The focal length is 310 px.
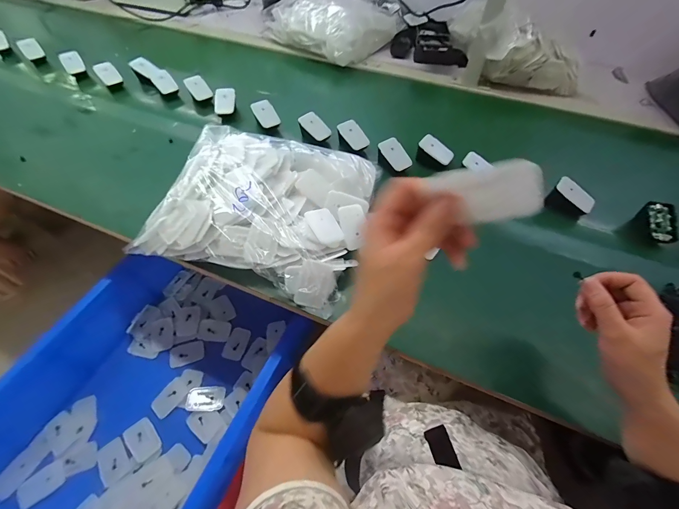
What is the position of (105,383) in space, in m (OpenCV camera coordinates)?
(-0.465, 0.256, 0.618)

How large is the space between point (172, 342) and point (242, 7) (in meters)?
1.062

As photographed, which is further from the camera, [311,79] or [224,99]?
[311,79]

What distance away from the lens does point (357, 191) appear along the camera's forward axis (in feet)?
1.636

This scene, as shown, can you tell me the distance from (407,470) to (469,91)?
2.629 feet

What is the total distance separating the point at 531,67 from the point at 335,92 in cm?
49.1

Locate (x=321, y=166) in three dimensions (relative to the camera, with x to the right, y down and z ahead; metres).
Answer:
(-0.031, -0.149, 0.527)

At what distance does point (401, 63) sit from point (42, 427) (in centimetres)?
110.5

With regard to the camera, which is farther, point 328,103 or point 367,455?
point 328,103

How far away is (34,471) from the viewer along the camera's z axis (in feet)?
1.723

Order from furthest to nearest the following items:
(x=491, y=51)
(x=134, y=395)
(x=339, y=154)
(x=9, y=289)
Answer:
(x=9, y=289) > (x=491, y=51) > (x=134, y=395) > (x=339, y=154)

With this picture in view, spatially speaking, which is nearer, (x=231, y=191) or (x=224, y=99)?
(x=231, y=191)

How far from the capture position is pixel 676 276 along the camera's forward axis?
1.481 feet

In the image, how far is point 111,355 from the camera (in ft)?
2.053

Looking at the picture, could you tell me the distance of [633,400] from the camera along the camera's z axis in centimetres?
29.5

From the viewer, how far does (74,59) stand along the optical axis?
2.473 ft

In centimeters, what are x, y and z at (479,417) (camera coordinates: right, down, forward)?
(20.0, 23.3, 44.3)

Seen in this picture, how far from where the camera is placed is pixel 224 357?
25.62 inches

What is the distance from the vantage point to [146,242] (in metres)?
0.481

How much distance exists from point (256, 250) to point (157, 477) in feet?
1.400

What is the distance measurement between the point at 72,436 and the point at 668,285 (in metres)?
0.996

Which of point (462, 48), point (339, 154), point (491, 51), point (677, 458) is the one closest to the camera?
point (677, 458)

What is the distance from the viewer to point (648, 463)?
0.296 metres
